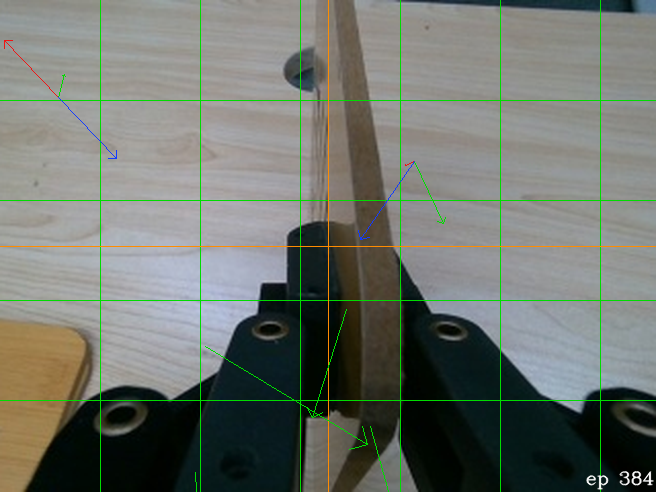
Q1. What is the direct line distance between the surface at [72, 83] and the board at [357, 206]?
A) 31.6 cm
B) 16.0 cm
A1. A

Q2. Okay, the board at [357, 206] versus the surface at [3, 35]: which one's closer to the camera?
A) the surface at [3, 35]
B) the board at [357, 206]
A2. B

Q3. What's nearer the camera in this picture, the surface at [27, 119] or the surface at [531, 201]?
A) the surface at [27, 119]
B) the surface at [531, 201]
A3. B

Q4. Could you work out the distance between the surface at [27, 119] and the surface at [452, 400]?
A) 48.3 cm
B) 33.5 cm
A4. B

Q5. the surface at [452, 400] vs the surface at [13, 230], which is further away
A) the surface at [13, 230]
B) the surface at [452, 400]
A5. A

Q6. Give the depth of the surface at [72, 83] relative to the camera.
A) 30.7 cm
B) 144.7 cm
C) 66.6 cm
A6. A

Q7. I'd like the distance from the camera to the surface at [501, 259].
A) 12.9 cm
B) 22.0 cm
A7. B

